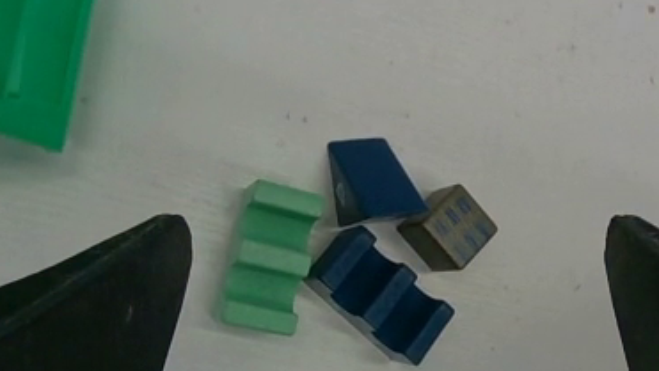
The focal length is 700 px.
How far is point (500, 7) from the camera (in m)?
0.389
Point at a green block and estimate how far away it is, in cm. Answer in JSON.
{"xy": [281, 215], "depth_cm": 29.6}
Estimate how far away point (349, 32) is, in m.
0.348
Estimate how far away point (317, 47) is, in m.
0.340
